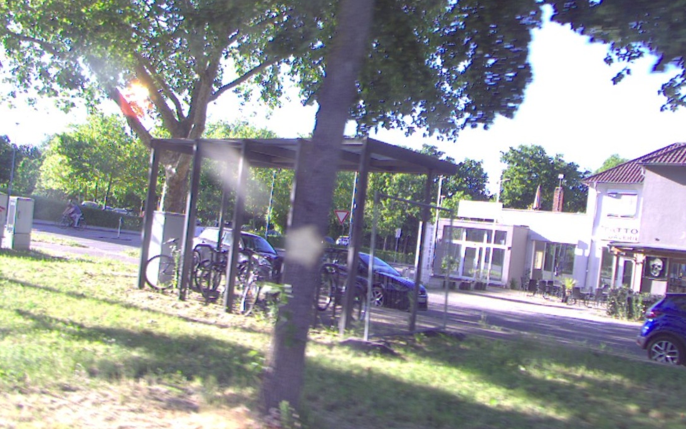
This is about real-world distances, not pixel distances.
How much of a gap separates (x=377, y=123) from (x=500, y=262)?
120ft

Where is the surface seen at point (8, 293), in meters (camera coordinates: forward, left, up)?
(9.49, 4.99, -1.15)

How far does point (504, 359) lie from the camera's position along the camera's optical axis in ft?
25.5

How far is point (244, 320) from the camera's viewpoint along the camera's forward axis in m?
9.21

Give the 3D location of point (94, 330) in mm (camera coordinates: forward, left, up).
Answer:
(7139, 2821, -1281)

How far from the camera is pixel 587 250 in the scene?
3597cm

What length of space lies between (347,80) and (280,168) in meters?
8.60

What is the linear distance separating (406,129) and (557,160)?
64194mm

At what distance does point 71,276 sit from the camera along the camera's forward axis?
11893 mm

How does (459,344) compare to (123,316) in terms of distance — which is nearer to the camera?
(123,316)

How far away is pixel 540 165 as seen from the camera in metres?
76.2

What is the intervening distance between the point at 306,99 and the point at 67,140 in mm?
63523

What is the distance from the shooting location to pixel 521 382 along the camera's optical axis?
22.1ft

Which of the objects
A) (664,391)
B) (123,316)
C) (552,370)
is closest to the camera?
(664,391)

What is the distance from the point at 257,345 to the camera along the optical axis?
7357 millimetres

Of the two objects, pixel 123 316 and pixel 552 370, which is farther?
pixel 123 316

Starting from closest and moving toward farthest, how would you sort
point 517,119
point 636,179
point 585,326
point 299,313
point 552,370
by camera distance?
point 299,313, point 517,119, point 552,370, point 585,326, point 636,179

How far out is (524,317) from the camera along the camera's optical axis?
21007 millimetres

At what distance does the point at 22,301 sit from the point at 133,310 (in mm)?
1449

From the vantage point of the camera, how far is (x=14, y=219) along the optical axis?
53.0 feet

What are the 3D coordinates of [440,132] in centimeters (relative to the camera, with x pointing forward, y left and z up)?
(629, -100, 79)

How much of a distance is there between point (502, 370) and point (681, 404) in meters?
1.95

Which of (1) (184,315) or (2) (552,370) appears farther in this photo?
(1) (184,315)
